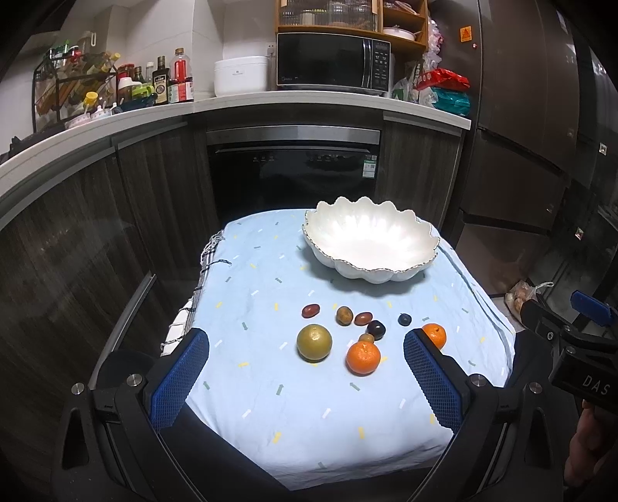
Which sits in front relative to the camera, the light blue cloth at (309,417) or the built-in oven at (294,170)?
The light blue cloth.
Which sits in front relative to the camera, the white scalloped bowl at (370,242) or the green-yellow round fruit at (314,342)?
The green-yellow round fruit.
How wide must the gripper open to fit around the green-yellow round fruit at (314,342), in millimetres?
About 47 mm.
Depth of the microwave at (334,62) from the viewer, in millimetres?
About 652 mm.
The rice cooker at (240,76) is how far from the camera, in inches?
About 28.0 in.
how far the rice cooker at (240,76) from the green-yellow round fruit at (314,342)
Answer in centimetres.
About 98.8 cm.
